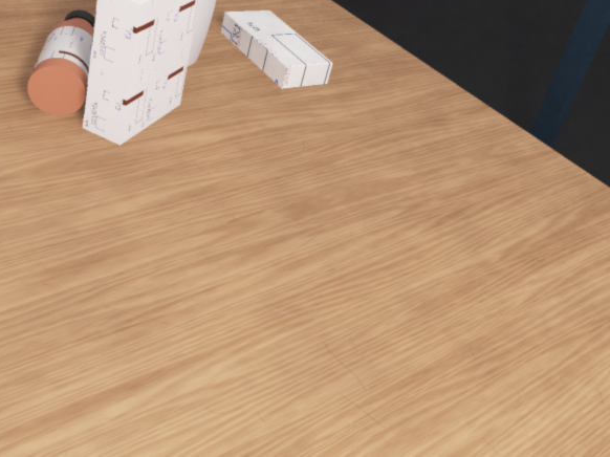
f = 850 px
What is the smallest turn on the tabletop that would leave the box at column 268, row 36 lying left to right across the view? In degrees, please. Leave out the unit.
55
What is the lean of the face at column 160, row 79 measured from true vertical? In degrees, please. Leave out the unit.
0
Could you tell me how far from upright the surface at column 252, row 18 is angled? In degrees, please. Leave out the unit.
90
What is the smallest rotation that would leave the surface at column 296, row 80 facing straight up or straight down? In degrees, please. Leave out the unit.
90
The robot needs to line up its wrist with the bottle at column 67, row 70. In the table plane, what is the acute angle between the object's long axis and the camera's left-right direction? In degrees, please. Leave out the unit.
86
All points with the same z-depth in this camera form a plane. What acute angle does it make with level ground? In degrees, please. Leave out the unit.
55
